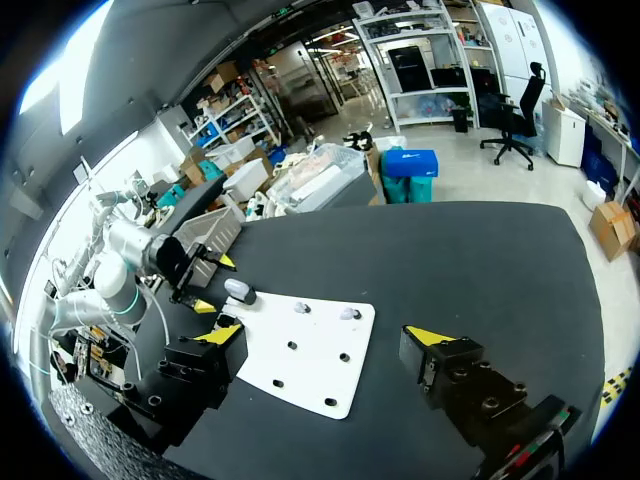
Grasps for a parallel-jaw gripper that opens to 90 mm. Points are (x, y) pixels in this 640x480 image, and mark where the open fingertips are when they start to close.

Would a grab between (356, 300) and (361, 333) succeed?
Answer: Yes

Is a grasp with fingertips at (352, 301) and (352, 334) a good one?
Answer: Yes

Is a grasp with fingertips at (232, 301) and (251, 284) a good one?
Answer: Yes

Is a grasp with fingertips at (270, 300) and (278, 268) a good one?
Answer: No

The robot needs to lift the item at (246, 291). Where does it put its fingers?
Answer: [[238, 305], [248, 282]]

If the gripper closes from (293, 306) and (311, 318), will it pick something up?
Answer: Yes

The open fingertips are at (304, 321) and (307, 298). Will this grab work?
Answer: Yes

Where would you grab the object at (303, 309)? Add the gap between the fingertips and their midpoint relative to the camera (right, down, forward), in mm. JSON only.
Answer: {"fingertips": [[295, 319], [313, 300]], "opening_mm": 40, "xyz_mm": [-30, 89, 307]}

